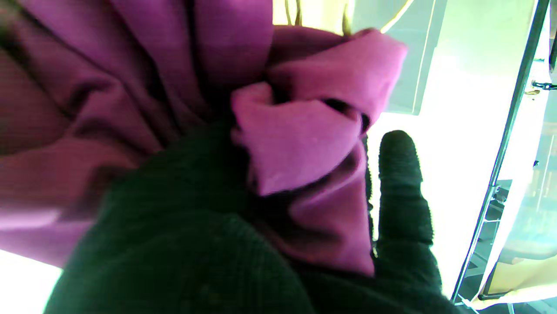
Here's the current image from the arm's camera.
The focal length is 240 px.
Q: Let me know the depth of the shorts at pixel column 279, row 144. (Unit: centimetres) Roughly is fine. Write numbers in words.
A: Seven centimetres
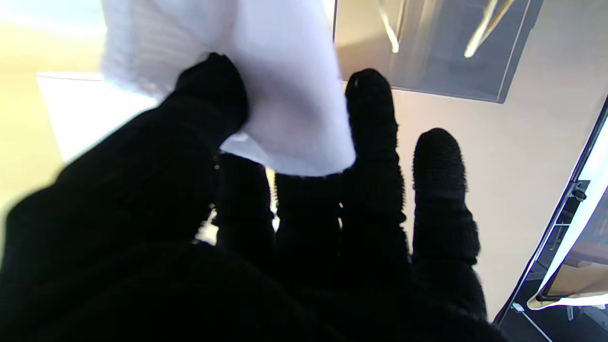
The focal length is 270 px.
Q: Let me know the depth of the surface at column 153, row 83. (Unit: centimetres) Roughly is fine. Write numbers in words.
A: Eleven centimetres
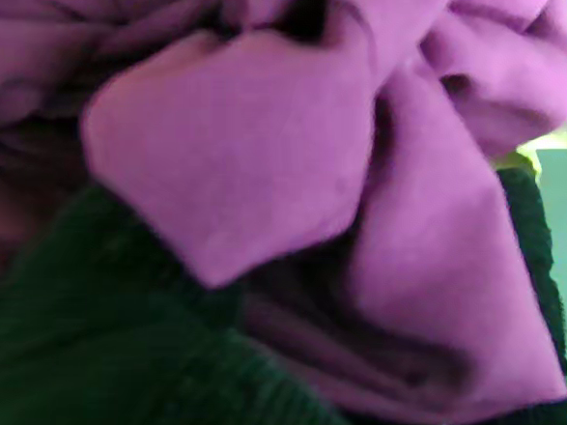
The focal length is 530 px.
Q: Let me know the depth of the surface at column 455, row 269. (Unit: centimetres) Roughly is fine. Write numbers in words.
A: Eight centimetres
